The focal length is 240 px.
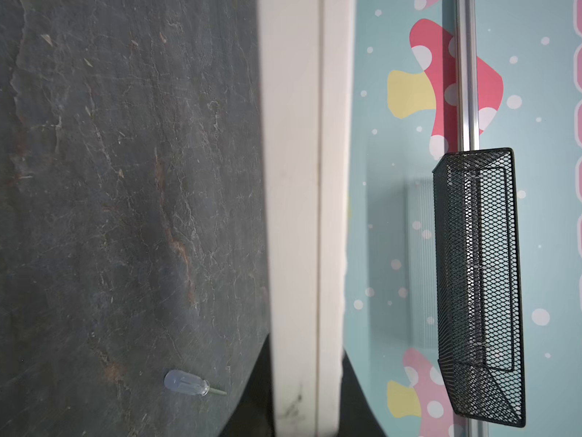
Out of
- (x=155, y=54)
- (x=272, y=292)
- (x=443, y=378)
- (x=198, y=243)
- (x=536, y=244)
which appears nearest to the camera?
(x=272, y=292)

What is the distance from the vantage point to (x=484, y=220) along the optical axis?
0.39 m

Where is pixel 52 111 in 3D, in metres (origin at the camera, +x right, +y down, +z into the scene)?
(-0.155, -0.066, 0.166)

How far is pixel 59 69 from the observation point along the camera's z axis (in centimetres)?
16.9

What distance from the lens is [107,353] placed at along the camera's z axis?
0.21 m

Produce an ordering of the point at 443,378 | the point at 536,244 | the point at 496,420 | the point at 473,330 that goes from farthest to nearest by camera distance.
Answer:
the point at 536,244
the point at 473,330
the point at 443,378
the point at 496,420

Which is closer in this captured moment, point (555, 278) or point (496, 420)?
point (496, 420)

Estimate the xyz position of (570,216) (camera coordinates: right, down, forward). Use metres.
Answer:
(0.554, -0.004, 0.454)

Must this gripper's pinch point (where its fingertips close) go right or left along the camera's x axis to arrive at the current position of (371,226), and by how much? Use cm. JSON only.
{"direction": "right", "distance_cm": 18.3}

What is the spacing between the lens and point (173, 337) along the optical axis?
0.907ft

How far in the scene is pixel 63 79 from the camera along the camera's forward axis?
0.17m

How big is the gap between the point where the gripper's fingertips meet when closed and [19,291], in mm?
174

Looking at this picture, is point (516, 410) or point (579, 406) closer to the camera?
point (516, 410)

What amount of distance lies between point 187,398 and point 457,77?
2.314ft

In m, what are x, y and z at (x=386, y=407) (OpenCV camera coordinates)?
(0.211, 0.388, 0.542)

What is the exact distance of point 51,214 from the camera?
168 mm

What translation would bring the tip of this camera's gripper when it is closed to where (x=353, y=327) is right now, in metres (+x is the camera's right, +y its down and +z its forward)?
(0.139, 0.186, 0.466)

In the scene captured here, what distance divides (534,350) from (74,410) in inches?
27.87

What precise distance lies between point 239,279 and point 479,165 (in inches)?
16.28

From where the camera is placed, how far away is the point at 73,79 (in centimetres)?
17.6

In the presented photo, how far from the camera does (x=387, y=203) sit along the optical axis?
0.55m

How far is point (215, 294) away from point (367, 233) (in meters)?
0.35

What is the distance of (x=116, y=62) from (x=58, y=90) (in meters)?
0.06

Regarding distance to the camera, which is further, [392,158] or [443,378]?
[392,158]

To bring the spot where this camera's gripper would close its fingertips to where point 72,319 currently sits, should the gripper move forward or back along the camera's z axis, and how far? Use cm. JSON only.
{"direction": "forward", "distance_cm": 8.6}

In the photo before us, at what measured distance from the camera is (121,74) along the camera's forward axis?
210 mm

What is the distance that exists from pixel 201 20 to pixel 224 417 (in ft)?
1.70
